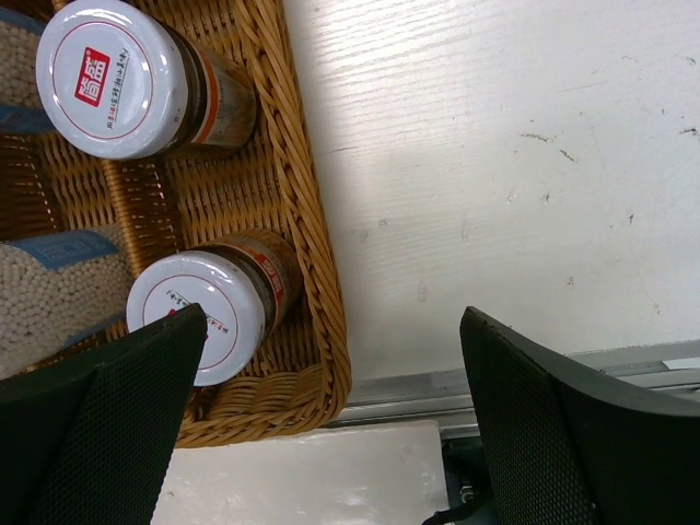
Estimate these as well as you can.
Q1. Which of these is closer to the viewer: the point at 533,392 or the point at 585,298?
A1. The point at 533,392 is nearer.

Q2. Relative to the camera, is the point at 328,386 nearer than the point at 103,216?
A2. yes

Q3. How far away does the point at 222,409 sit from the point where this was shot?
A3. 0.265 m from the camera.

Q4. What's the distance from my viewpoint to the point at 474,435?
A4. I'd estimate 0.297 m.

Q5. Quick one: depth of the point at 504,182?
A5. 0.257 m, roughly.

